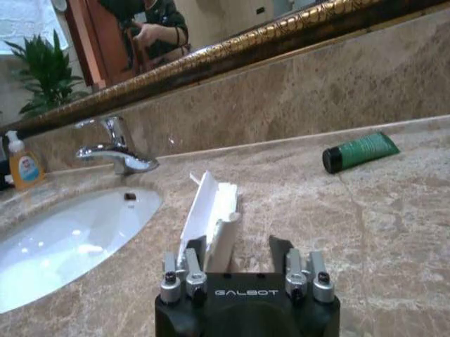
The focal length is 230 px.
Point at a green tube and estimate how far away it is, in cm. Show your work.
Position in the image: (360, 151)
Edges: (323, 163), (392, 140)
Size in the image = sqrt((392 - 323)**2 + (163 - 140)**2) = 73 px
Actual size ~ 9.8 cm
Depth = focal length * actual size / size in the image = 230 * 9.8 / 73 = 30.9 cm
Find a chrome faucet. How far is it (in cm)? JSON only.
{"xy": [117, 146], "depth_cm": 56.1}
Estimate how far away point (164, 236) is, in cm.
30.0
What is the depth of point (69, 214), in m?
0.538
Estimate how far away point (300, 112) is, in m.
0.460
